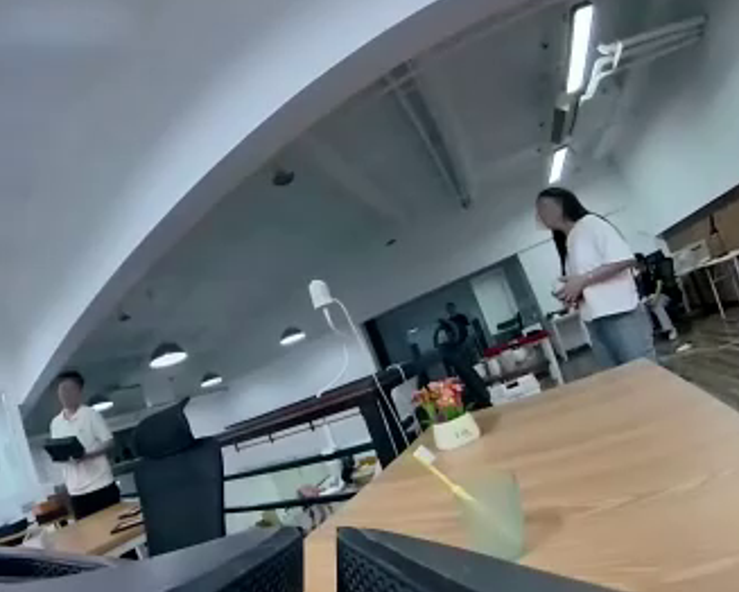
Find any cup. Give the pixel, then the depth in feet. Answer in JSON. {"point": [496, 509], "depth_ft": 1.1}
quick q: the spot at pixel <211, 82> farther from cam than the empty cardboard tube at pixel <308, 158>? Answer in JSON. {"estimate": null}
Nearer to camera: the spot at pixel <597, 556>, or the spot at pixel <41, 297>? Answer in JSON. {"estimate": "spot at pixel <597, 556>"}
